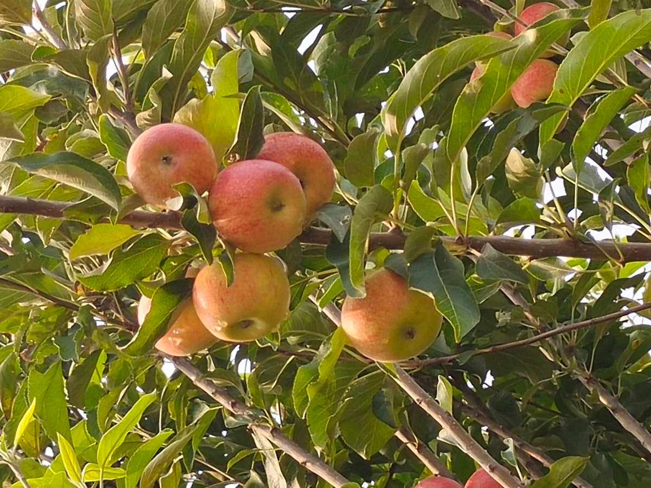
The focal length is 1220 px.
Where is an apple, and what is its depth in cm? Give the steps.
Position in the image: (390, 319)
Endpoints: (342, 308), (440, 329)
Span in pixels = √((440 − 342)² + (329 − 308)²) = 100 px
Physical span ≈ 7.4 cm
Distance = focal length × physical span ÷ span in pixels = 1220 × 7.4 ÷ 100 = 90.3 cm
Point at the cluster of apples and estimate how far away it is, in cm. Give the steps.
Position in the image: (240, 221)
Endpoints: (228, 340), (237, 162)
Span in pixels = √((237 − 228)² + (340 − 162)²) = 178 px
Physical span ≈ 12.4 cm
Distance = focal length × physical span ÷ span in pixels = 1220 × 12.4 ÷ 178 = 85.0 cm
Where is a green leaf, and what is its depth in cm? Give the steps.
Position in the image: (504, 76)
Endpoints: (446, 149), (582, 8)
Span in pixels = √((582 − 446)² + (149 − 8)²) = 196 px
Physical span ≈ 13.4 cm
Distance = focal length × physical span ÷ span in pixels = 1220 × 13.4 ÷ 196 = 83.4 cm
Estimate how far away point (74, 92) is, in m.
0.961
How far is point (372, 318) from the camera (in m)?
0.902
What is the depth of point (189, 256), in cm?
91.1
